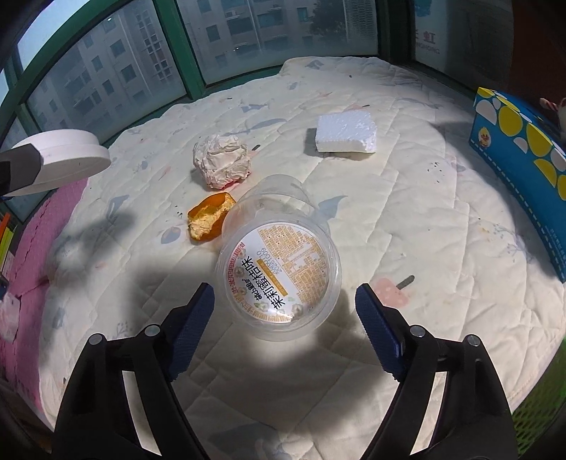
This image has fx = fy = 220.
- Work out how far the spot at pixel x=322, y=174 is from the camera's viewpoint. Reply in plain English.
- From the lens, the spot at pixel x=322, y=174 is about 20 centimeters away.
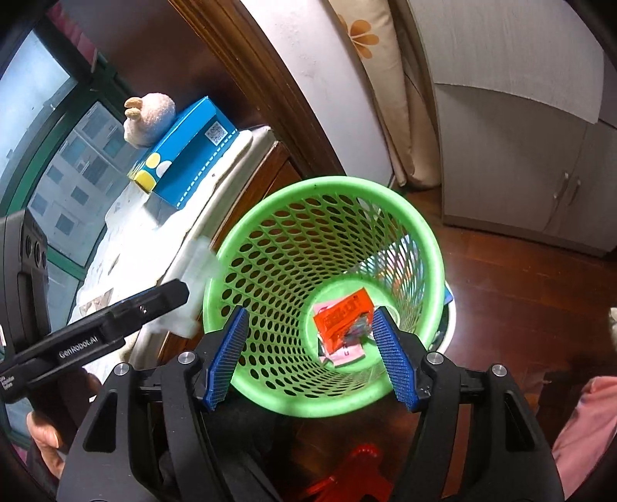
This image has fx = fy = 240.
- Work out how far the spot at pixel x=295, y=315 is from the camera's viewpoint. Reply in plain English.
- From the lens, the spot at pixel x=295, y=315 is about 44 centimeters away.
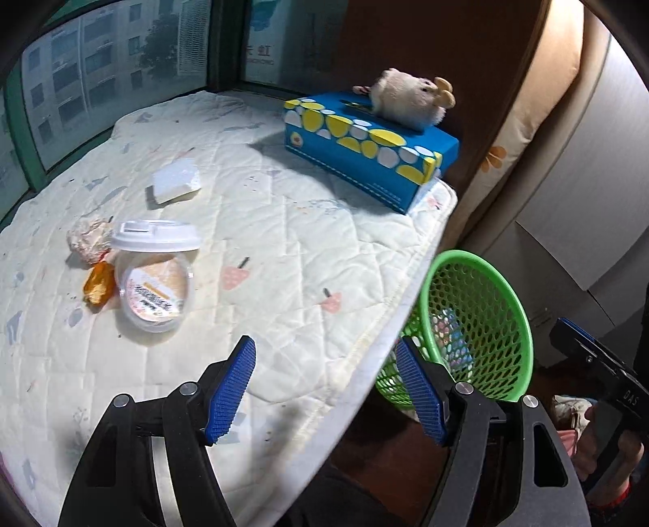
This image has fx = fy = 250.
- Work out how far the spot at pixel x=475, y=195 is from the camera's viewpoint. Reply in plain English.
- From the lens, the spot at pixel x=475, y=195 is about 64 centimeters away.
